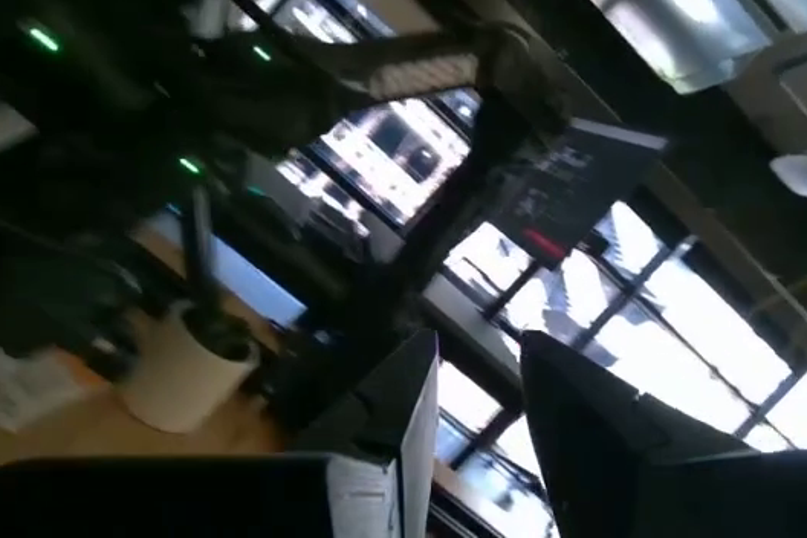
Question: From the wrist camera, does the packet near 16,388 show up left or right of the gripper?
Answer: Left.

Question: How far forward along the gripper's axis does the packet near 16,388 sit relative to the gripper's fingertips? Round it.
Answer: 7 inches.

